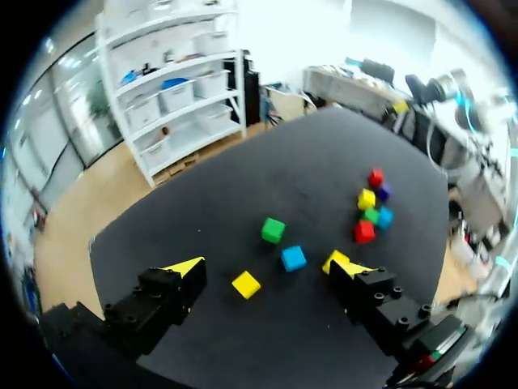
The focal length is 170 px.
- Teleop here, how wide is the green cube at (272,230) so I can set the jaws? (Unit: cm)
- 3 cm
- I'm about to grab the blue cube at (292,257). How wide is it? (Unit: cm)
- 3 cm
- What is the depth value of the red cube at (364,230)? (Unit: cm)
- 28 cm
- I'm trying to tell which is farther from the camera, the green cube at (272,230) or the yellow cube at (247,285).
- the green cube
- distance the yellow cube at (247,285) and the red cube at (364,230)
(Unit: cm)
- 23 cm
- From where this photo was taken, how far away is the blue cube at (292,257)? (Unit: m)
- 0.25 m
